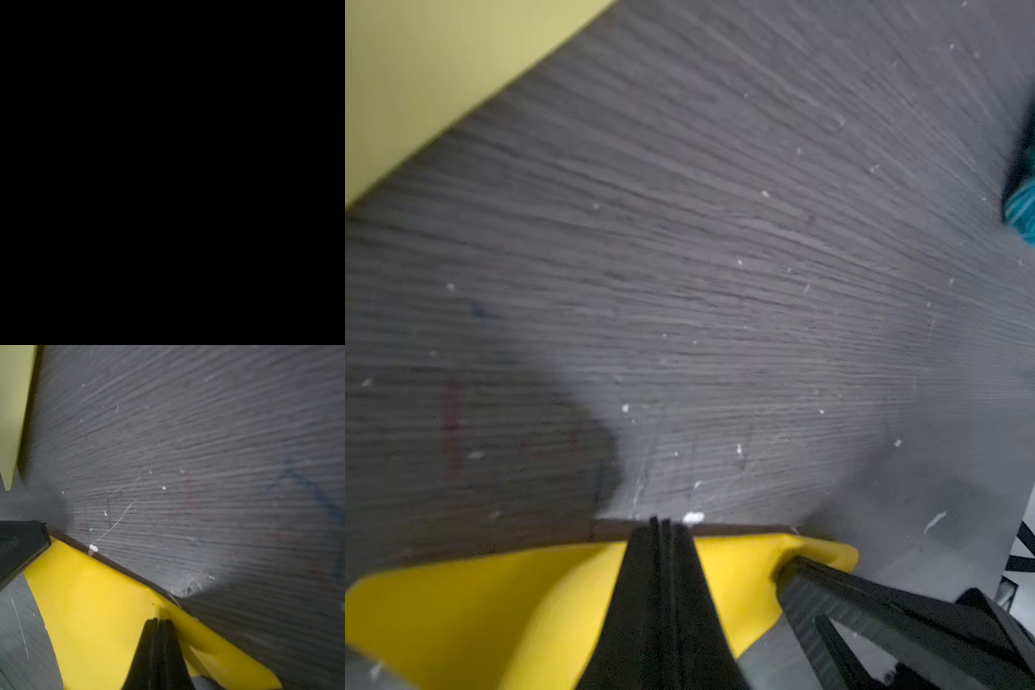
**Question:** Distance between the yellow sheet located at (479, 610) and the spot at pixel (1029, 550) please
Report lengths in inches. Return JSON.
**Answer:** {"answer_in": 27}

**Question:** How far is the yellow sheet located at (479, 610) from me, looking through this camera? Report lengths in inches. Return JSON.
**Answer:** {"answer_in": 3}

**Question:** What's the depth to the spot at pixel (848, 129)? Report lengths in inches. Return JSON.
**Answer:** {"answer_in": 5}

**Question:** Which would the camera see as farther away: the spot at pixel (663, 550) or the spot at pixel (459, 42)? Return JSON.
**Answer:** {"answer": "spot at pixel (663, 550)"}

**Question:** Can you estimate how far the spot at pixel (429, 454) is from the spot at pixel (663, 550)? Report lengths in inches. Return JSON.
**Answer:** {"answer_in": 2}

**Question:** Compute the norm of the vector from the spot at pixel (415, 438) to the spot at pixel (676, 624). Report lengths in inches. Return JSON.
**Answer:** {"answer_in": 2}

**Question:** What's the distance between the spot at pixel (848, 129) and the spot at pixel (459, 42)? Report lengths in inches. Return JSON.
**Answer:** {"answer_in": 4}

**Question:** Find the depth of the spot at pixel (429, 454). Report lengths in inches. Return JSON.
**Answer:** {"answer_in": 3}

